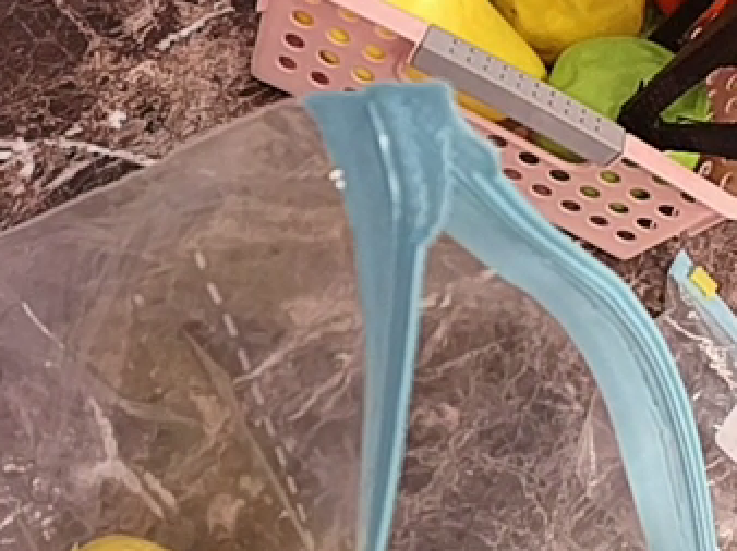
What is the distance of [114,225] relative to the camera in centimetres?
27.2

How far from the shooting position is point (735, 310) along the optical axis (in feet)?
1.154

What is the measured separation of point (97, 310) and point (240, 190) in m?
0.074

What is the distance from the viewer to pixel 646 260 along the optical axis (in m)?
0.344

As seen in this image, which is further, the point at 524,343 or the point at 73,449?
the point at 524,343

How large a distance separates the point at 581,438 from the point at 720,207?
10.9 cm

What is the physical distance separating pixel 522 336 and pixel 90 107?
20.1 cm

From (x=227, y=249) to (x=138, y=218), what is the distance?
0.120 feet

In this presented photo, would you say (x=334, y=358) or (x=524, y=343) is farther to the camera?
(x=524, y=343)

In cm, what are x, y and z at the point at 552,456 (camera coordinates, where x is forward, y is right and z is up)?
(28.9, 7.4, -7.2)

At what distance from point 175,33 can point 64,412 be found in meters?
0.170

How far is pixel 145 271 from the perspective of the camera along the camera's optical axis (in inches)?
10.62

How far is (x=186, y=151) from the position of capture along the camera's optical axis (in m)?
0.290

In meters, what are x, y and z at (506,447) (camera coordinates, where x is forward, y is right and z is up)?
(0.286, 0.055, -0.067)

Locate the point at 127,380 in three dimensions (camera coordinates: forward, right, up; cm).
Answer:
(25.4, -8.5, -3.7)

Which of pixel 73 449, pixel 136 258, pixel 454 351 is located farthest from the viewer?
pixel 454 351

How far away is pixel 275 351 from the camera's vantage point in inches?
10.80

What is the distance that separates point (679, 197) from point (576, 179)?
0.136 feet

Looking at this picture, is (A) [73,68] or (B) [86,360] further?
(A) [73,68]

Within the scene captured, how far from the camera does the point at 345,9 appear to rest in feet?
0.789

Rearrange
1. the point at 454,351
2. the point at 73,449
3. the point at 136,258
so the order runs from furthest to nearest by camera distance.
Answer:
the point at 454,351 > the point at 136,258 > the point at 73,449

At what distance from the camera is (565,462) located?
0.951 ft

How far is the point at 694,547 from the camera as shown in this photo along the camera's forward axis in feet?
0.395
